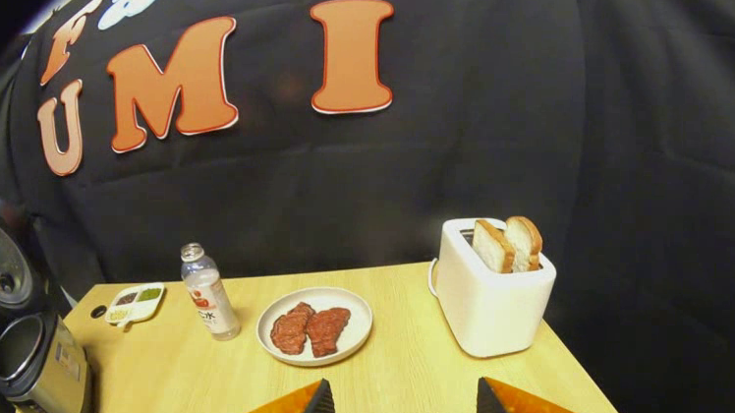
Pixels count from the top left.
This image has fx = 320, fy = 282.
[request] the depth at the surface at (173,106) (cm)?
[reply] 58.2 cm or so.
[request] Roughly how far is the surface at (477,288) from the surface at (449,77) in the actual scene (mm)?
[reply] About 502 mm.
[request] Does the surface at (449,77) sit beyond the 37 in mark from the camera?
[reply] No.
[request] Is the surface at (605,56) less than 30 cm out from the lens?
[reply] No.
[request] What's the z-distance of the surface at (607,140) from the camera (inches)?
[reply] Maybe 22.2 in.
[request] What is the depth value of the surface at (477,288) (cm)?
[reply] Depth: 36.6 cm.
